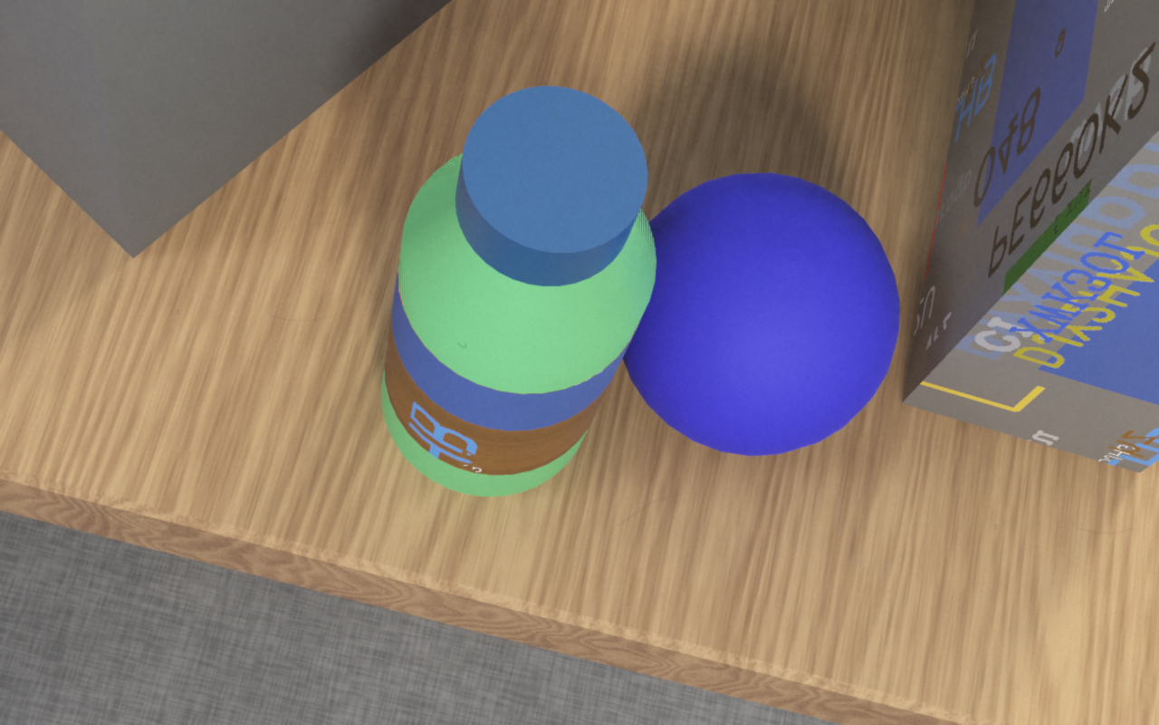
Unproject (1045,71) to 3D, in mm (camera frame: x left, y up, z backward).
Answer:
(-93, 58, -349)

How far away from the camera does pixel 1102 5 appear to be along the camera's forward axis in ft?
1.06

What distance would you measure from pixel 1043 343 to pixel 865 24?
0.373 feet

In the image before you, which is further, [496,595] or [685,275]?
[496,595]

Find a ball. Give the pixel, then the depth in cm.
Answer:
[763,315], 33.0 cm

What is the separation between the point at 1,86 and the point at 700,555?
174 millimetres

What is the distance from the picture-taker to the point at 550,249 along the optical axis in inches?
10.75

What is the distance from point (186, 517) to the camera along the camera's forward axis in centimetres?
35.6

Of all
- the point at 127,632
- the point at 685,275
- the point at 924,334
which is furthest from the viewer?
the point at 127,632

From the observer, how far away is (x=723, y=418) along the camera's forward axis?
0.34m

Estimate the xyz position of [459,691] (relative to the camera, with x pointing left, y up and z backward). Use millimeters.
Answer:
(69, -188, -999)

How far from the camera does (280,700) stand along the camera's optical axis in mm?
982

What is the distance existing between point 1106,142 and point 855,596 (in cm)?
11.8

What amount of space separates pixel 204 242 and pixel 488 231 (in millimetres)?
122

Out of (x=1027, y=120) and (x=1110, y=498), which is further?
(x=1110, y=498)

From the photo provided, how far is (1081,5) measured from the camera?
1.106ft

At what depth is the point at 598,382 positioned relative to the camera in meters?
0.32

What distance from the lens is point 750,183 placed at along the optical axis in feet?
1.13
